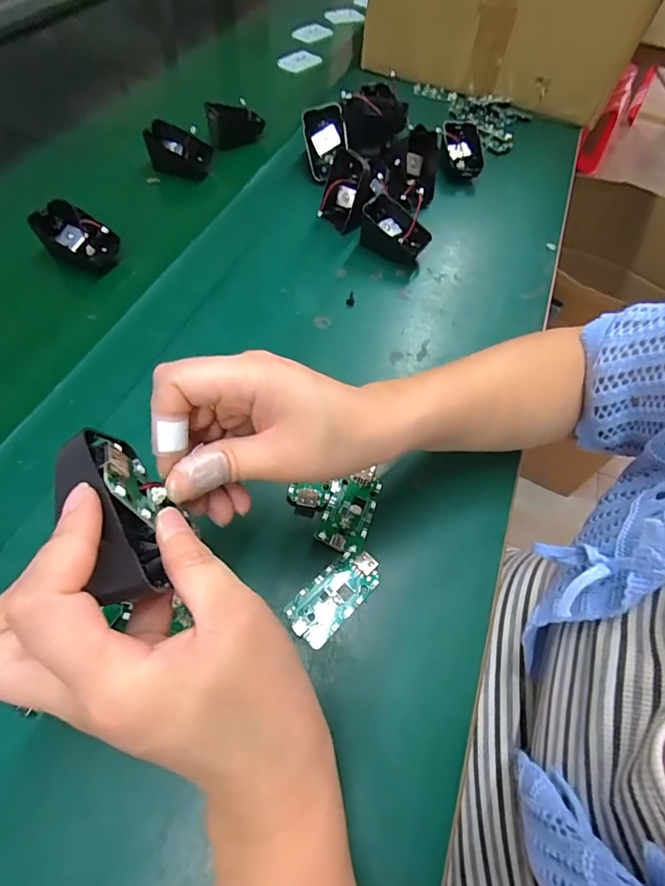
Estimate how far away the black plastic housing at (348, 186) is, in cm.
46.6
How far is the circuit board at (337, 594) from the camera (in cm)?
28.6
